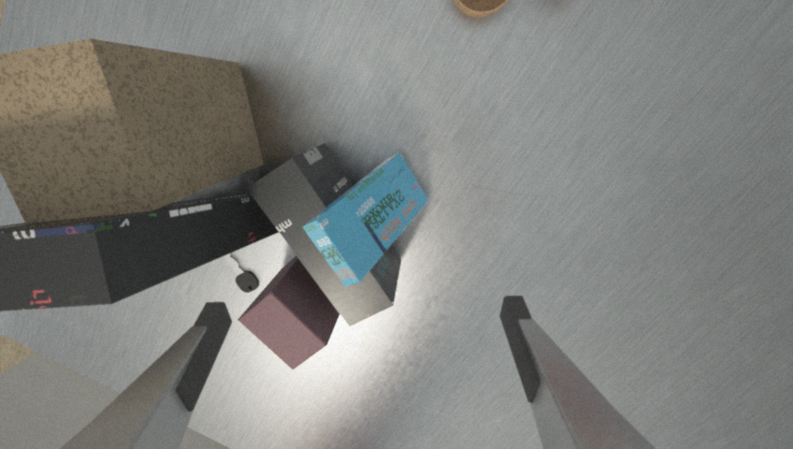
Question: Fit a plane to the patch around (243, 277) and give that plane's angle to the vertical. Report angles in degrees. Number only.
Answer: 88

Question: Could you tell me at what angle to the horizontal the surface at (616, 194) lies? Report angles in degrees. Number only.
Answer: 0

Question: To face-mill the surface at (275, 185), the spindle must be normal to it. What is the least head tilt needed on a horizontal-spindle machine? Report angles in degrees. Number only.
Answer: 90

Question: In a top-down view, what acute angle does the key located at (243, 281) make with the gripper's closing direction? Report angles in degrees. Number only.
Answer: 62

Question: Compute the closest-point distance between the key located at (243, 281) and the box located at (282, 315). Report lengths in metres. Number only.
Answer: 0.026

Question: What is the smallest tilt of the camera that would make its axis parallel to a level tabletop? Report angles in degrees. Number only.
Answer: 70

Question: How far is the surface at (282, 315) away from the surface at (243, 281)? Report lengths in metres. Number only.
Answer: 0.101

